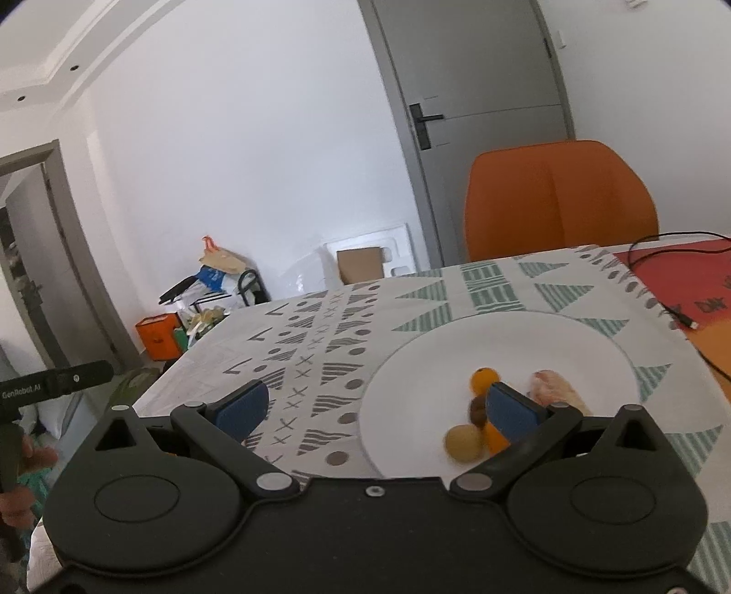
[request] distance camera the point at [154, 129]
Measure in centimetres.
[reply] 164 cm
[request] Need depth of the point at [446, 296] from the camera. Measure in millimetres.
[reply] 447 mm
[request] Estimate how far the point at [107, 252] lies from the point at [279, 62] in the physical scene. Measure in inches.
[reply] 75 in
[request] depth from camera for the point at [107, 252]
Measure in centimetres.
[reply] 203 cm
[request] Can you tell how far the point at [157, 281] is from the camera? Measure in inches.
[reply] 85 in
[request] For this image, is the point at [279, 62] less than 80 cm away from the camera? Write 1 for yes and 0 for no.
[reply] 0
